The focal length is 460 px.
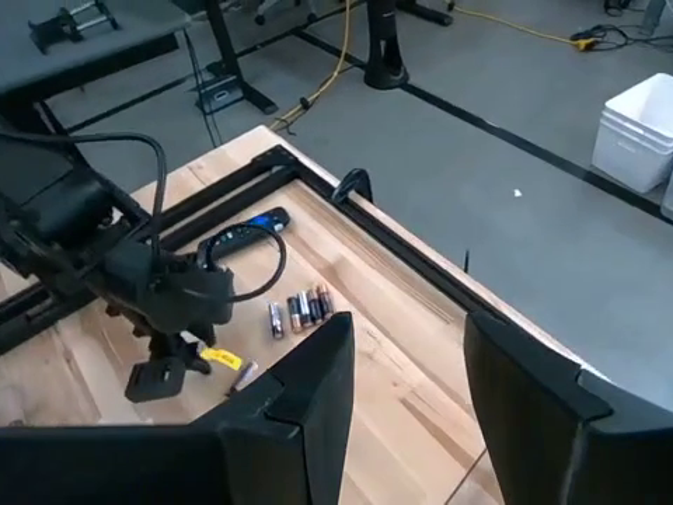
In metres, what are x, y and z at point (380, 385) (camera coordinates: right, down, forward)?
(0.051, 0.151, 0.519)

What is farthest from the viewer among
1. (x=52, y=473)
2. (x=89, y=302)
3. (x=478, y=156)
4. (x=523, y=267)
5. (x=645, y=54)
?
(x=645, y=54)

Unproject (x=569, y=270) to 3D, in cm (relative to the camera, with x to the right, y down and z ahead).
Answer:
(84.2, 6.3, 158.1)

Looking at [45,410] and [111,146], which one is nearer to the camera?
[45,410]

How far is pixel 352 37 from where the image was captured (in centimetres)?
297.7

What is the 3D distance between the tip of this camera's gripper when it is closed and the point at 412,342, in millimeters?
454

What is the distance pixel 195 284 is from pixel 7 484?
1.253ft

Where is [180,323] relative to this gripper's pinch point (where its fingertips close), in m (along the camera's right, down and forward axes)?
(-0.156, 0.044, 0.304)

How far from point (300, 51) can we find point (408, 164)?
138.2cm

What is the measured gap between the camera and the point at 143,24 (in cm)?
95.4

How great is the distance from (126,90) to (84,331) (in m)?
2.643

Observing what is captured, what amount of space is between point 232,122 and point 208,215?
1.910m

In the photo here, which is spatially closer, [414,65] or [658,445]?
[658,445]

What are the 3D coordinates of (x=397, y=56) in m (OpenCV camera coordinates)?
(0.343, -1.090, 2.519)

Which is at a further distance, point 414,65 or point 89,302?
point 414,65

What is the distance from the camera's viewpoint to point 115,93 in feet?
9.350

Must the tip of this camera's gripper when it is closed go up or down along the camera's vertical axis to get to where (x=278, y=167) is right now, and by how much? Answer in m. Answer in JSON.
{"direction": "up", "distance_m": 0.162}

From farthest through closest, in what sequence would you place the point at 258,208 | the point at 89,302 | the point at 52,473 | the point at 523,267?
1. the point at 523,267
2. the point at 258,208
3. the point at 89,302
4. the point at 52,473

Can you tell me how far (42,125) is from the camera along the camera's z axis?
94.4cm

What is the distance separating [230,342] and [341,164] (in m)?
1.646

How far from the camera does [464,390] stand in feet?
1.632

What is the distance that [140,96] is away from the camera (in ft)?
9.142

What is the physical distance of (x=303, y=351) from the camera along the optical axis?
0.085 meters

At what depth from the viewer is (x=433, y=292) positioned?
0.589m

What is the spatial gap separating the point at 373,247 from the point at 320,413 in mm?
591

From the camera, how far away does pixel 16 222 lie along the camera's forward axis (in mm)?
372

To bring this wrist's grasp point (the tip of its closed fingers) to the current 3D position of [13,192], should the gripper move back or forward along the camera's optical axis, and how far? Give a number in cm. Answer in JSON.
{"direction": "forward", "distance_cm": 26.1}
